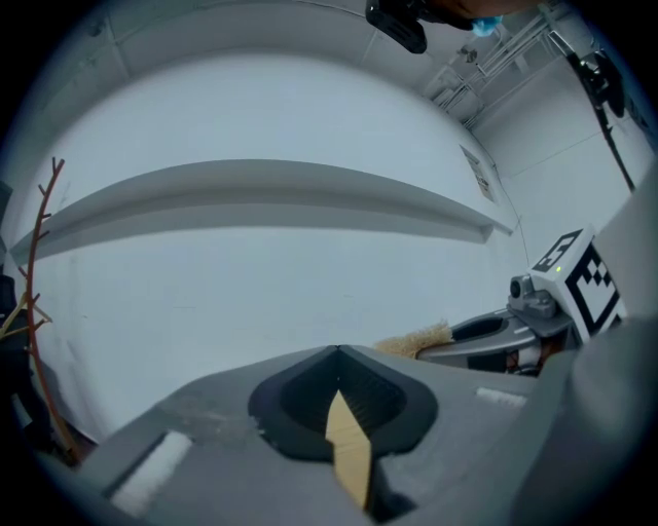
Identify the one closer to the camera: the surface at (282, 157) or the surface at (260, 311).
The surface at (282, 157).
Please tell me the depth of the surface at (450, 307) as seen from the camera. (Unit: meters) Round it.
0.74 meters.
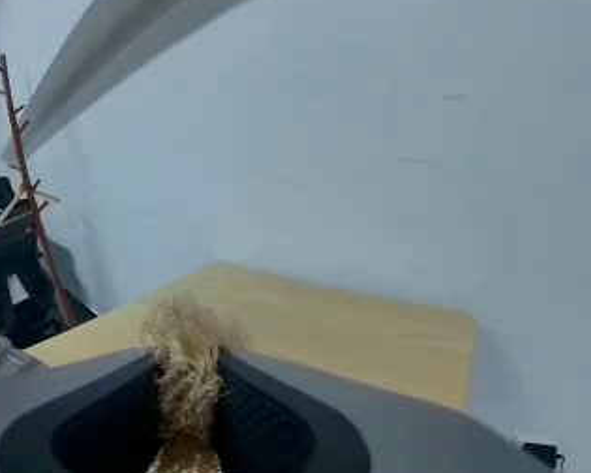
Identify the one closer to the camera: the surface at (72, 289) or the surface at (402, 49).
The surface at (402, 49).
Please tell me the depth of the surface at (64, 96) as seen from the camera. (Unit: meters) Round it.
0.89 meters.
